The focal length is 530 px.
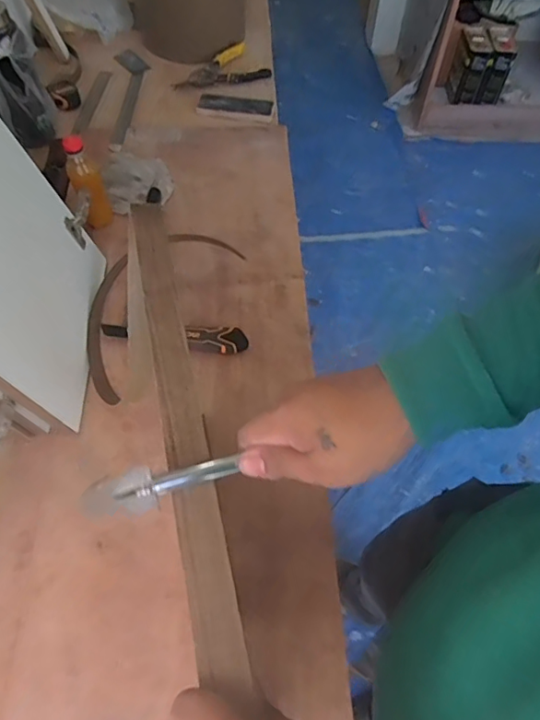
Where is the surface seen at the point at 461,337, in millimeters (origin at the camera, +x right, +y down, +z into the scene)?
(116, -14, 322)

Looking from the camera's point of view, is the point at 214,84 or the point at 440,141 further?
the point at 440,141

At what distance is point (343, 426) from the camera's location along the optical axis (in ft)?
1.056

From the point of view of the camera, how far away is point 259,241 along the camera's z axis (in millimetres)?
987

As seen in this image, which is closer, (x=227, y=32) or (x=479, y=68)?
(x=227, y=32)

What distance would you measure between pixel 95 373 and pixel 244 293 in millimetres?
292

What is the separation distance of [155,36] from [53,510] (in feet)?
3.962

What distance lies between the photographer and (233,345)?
2.817 feet

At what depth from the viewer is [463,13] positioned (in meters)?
2.001

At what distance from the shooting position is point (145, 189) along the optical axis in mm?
1062

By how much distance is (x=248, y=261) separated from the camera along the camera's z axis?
97.6 cm

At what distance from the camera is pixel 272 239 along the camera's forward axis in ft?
3.240

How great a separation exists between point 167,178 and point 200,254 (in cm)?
23.8

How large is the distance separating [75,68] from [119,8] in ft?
0.651

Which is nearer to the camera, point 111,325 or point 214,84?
point 111,325

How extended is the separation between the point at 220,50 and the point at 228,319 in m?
0.848

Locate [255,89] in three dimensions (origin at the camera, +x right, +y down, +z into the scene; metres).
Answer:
(-0.034, -0.648, 1.275)

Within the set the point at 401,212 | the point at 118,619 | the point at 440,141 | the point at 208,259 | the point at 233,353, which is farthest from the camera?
the point at 440,141

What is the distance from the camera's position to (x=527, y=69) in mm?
2119

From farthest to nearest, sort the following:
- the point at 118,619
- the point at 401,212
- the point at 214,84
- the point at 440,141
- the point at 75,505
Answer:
the point at 440,141 > the point at 401,212 > the point at 214,84 > the point at 75,505 > the point at 118,619

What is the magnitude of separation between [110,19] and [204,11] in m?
0.253

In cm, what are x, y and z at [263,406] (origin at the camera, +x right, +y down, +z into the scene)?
(-1.1, 7.4, 84.3)

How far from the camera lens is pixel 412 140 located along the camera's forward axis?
7.049 feet
